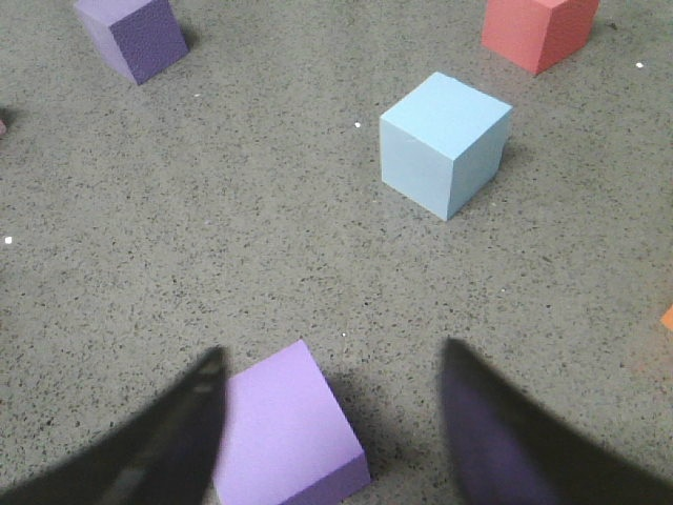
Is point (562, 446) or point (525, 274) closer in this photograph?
point (562, 446)

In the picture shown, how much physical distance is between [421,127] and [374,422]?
17.8cm

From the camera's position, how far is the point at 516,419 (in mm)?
83

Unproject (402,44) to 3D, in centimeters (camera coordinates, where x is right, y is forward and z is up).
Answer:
(6.3, 47.2, 17.7)

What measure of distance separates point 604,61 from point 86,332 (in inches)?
17.49

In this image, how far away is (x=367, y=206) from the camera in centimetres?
36.9

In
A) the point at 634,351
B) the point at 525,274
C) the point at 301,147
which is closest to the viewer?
the point at 634,351

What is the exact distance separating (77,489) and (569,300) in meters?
0.30

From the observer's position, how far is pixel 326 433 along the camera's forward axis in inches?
8.80

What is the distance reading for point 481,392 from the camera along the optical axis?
0.09 meters

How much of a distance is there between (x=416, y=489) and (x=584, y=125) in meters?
0.29

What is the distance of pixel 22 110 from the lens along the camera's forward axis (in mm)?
473

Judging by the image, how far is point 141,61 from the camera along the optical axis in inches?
18.33

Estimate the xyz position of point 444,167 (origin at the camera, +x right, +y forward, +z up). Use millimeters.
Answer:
(68, 318, 44)

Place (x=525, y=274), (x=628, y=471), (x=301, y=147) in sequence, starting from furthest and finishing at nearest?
(x=301, y=147) → (x=525, y=274) → (x=628, y=471)

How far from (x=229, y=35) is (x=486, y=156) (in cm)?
29.9

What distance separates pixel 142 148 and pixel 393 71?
22.3cm

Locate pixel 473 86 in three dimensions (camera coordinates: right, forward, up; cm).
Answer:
(11.6, 43.0, 12.7)

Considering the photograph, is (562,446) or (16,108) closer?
(562,446)

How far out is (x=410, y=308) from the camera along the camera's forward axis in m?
0.32

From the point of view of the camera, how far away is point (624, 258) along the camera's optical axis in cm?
32.5

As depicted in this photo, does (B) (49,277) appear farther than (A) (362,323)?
Yes

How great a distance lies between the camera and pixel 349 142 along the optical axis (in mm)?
408
